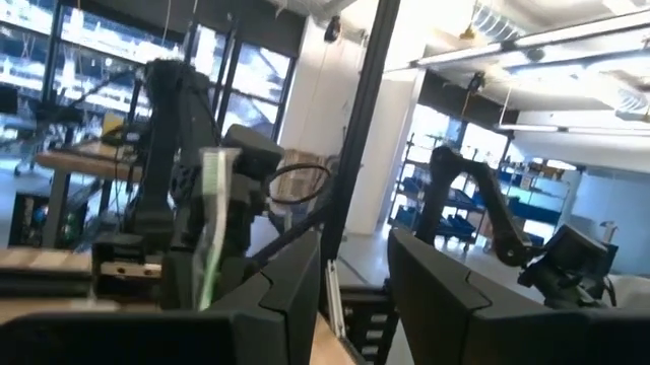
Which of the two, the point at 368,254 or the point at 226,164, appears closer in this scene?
the point at 226,164

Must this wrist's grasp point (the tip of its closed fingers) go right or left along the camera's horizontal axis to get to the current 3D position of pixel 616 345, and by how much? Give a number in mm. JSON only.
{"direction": "right", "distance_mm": 22}

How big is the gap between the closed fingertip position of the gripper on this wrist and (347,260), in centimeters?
352.2

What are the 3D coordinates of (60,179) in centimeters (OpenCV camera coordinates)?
(-129.7, -2.7, 158.2)

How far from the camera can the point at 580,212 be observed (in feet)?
15.185

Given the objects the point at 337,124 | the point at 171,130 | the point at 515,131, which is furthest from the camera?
the point at 515,131

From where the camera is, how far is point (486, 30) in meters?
3.085

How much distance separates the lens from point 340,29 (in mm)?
4508

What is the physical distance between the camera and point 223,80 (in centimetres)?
416.1

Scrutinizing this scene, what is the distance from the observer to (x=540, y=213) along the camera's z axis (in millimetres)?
4892

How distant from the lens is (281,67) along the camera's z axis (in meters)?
4.361

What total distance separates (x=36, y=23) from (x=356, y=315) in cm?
446.7

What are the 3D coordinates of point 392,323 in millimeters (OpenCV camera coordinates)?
(160, 339, 802)

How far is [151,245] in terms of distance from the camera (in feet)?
1.844

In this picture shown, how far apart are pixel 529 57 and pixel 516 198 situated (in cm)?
221.2

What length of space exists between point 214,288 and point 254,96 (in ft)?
14.273

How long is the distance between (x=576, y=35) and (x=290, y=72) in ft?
10.200

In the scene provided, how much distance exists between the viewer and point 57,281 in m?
0.546

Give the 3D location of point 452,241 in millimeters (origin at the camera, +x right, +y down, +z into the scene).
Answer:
(1856, 834, 4858)

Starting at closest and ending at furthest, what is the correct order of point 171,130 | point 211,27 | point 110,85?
point 171,130 → point 110,85 → point 211,27

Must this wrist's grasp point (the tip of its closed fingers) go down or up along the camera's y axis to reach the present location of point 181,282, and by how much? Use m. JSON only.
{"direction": "down", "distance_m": 0.057}

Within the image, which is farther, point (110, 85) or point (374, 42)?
point (110, 85)

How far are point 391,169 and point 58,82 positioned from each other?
405.2 cm

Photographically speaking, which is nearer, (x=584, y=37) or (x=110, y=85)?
(x=584, y=37)

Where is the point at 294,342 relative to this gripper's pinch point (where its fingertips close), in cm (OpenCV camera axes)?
(-1.6, 1.1, -4.7)

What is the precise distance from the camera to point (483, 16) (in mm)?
3004

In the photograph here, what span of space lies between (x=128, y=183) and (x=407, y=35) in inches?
142.08
